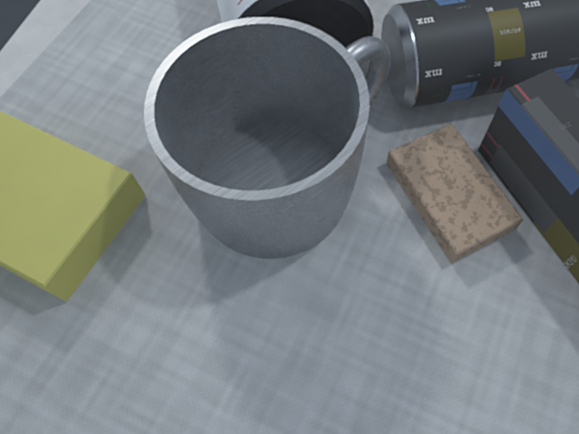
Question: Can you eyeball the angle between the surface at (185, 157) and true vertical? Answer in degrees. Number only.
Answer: 5

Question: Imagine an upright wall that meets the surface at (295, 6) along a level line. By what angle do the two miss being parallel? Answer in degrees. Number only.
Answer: 0

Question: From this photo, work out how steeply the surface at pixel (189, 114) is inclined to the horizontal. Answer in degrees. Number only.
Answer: 87

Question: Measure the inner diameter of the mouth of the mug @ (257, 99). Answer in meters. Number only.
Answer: 0.08

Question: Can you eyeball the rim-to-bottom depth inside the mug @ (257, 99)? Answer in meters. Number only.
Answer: 0.07

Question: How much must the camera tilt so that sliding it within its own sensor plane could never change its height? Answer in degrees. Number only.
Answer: 25

